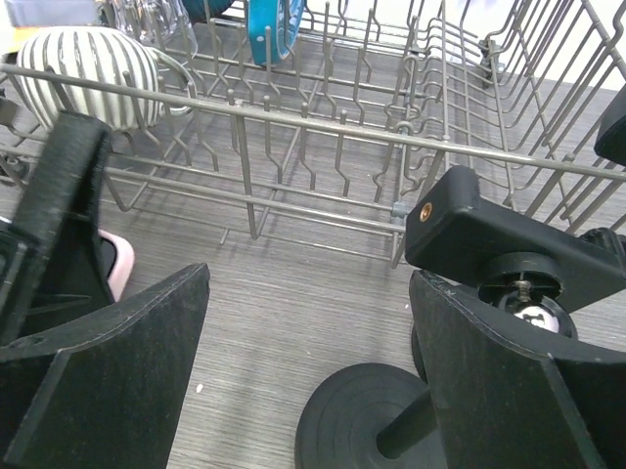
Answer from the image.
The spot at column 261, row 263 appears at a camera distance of 13.1 inches.
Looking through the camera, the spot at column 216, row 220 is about 14.0 inches away.
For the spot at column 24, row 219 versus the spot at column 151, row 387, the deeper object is the spot at column 24, row 219.
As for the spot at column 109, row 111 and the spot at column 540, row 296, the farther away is the spot at column 109, row 111.
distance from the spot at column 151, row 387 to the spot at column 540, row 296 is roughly 4.9 inches
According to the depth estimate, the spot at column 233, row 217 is 14.2 inches from the camera.
